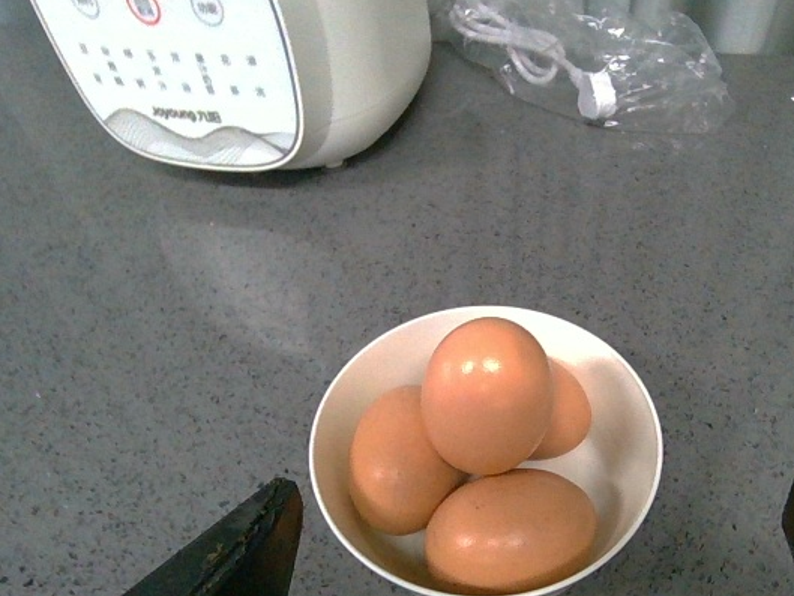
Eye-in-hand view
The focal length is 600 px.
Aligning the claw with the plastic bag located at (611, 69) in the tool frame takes 0.08 m right and 0.04 m up.
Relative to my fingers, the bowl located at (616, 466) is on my right.
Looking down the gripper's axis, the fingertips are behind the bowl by 0.09 m.
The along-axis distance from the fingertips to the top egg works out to 0.07 m.
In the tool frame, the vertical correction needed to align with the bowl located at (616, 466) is 0.07 m down.
